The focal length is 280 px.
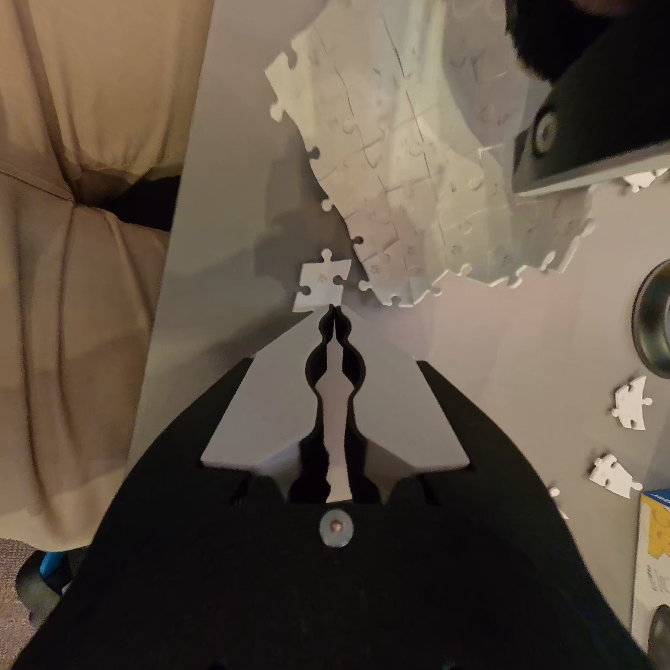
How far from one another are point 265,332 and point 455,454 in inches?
4.58

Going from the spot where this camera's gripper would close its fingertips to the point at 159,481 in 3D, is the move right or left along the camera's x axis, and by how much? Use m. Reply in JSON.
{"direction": "left", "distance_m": 0.038}

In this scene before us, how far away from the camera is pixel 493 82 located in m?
0.110

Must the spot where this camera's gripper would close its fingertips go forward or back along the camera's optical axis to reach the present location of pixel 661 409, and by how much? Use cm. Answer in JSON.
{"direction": "forward", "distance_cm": 6.3}

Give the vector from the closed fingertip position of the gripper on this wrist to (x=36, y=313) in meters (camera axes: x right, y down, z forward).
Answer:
(-0.172, 0.003, 0.009)

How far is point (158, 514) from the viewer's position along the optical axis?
5.4cm

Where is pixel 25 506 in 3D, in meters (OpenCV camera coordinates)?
(-0.189, 0.105, 0.172)

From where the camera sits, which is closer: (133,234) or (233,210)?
(233,210)

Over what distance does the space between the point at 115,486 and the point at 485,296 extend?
28.0 centimetres

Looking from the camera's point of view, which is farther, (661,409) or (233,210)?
(661,409)

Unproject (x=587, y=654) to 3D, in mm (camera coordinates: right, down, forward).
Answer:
(34, 43, 38)

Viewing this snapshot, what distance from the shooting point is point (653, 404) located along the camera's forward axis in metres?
0.213

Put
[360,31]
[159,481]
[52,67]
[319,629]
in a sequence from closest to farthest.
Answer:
[319,629], [159,481], [360,31], [52,67]

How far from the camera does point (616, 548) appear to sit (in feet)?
0.703

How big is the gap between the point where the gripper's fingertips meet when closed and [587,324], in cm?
18.3

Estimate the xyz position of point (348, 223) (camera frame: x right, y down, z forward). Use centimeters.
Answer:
(0.8, -6.2, 15.8)

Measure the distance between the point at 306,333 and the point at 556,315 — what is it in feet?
0.603

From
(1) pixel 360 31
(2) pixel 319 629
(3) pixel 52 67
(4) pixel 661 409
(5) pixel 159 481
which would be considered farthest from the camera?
(4) pixel 661 409

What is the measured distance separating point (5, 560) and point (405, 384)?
127.4cm

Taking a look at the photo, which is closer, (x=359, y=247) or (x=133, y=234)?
(x=359, y=247)

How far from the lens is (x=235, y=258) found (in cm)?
15.1

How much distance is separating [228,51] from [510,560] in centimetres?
22.3

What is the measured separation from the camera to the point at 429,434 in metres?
0.071

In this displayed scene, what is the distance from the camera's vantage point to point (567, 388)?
0.198 metres

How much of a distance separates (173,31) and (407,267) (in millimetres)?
222

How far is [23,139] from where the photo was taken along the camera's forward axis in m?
0.167

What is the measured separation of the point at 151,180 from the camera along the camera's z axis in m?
0.263
